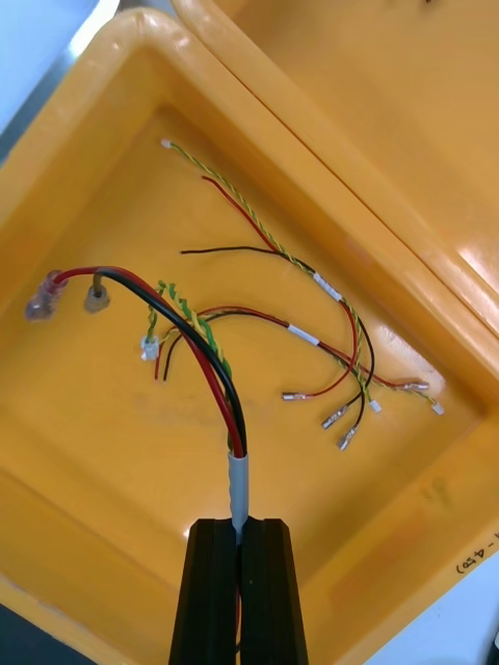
<question>Determine whether the surface at <460, 307> is located at a distance greater than 0.3 meters from the camera. Answer yes or no.</question>
<answer>no</answer>
<question>the depth at the surface at <199, 237>? [m]</question>
<answer>From where the picture was taken, the surface at <199, 237> is about 0.259 meters away.</answer>
<question>Depth estimate for the surface at <129, 67>, please. [m]</question>
<answer>The estimated depth of the surface at <129, 67> from the camera is 0.182 meters.</answer>
<question>What depth would a depth sensor at the camera report for the surface at <336, 519>? [m]</question>
<answer>The depth at the surface at <336, 519> is 0.312 meters.</answer>
<question>closest to cam between the surface at <323, 213> and the surface at <423, 630>?</question>
<answer>Weighing the surface at <323, 213> against the surface at <423, 630> for camera distance, the nearer is the surface at <323, 213>.</answer>
<question>Estimate depth: the surface at <77, 136>. [m]</question>
<answer>Looking through the camera, the surface at <77, 136> is about 0.189 meters away.</answer>
<question>how far is the surface at <129, 67> from the surface at <336, 519> in real life
[m]</question>
<answer>A straight line from the surface at <336, 519> to the surface at <129, 67> would be 0.317 meters long.</answer>
<question>If you stretched a string from the surface at <423, 630> straight to the surface at <323, 213>, how long would it be? [m]</question>
<answer>The distance of the surface at <423, 630> from the surface at <323, 213> is about 0.358 meters.</answer>
